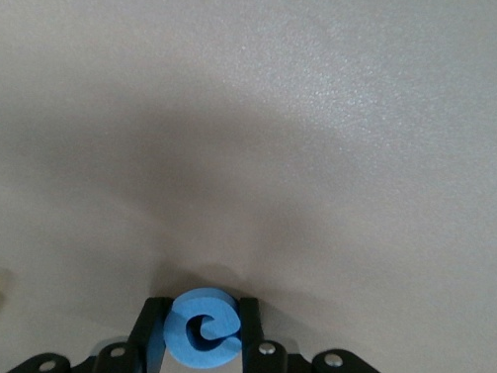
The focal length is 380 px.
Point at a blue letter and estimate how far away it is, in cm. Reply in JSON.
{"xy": [202, 327], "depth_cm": 14.6}
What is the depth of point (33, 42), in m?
0.14
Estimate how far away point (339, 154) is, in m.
0.14
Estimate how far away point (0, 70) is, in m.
0.14
